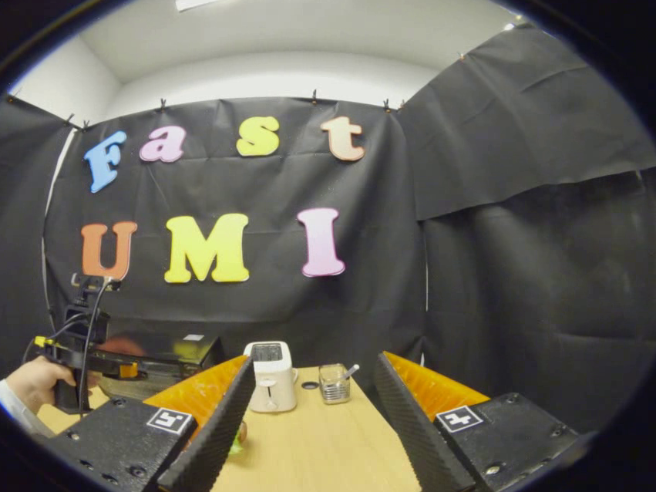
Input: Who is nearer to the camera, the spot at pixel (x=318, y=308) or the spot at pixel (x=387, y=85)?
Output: the spot at pixel (x=318, y=308)
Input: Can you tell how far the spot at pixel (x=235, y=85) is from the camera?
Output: 106.3 cm
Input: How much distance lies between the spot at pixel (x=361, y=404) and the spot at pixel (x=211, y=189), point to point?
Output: 104.3 cm
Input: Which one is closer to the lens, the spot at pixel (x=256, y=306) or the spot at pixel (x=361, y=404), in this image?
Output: the spot at pixel (x=361, y=404)
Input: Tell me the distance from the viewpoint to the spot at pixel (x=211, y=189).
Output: 95.0 cm
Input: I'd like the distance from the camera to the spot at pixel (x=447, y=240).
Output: 87.8 cm
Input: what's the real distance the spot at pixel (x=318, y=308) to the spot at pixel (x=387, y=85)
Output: 156.1 cm
